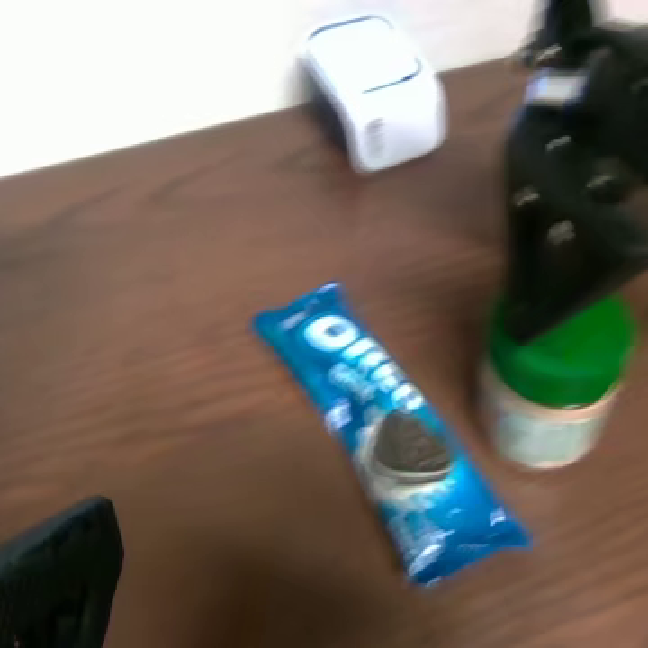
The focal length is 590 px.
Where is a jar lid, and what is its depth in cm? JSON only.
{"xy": [562, 369], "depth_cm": 25.3}
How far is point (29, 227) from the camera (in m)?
0.466
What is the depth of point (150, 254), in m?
0.439
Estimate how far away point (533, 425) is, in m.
0.279
